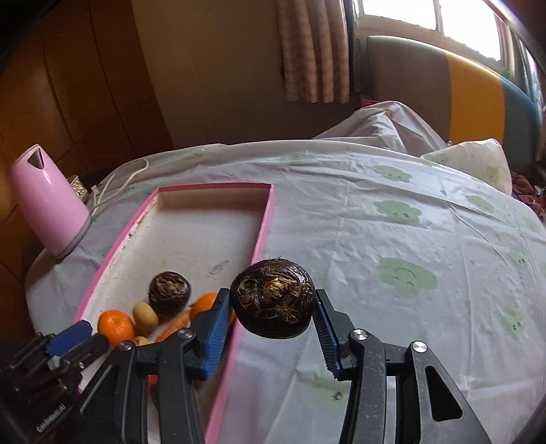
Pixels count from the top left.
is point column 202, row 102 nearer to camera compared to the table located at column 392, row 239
no
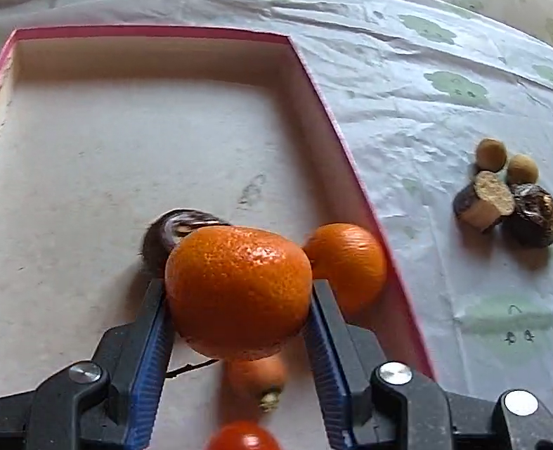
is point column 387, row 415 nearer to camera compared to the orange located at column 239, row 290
yes
